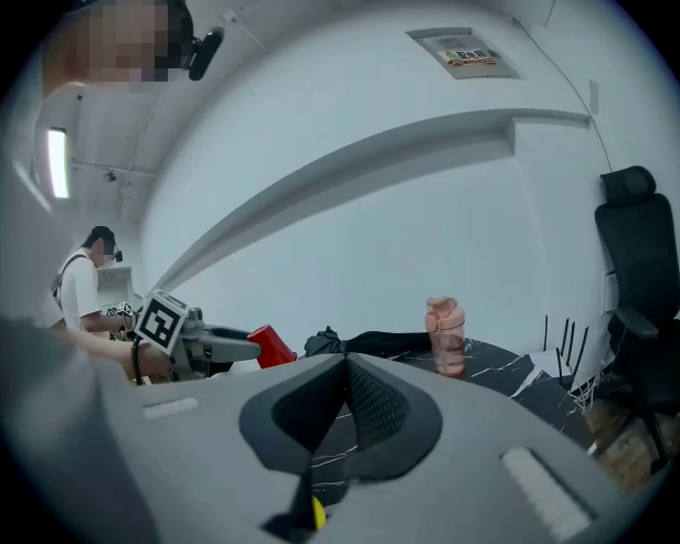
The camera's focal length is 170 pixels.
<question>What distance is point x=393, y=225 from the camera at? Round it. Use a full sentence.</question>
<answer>Relative to the camera, point x=393, y=225 sits at a depth of 0.68 m.</answer>
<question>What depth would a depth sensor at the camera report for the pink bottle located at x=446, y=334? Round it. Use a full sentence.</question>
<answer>The photo places the pink bottle located at x=446, y=334 at a depth of 0.29 m.</answer>
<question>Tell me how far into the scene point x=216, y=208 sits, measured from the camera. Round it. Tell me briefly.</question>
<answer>From the lens, point x=216, y=208 is about 0.86 m away.</answer>
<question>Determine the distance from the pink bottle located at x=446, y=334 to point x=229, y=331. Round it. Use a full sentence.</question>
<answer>The 3D distance between the pink bottle located at x=446, y=334 and point x=229, y=331 comes to 0.43 m.</answer>
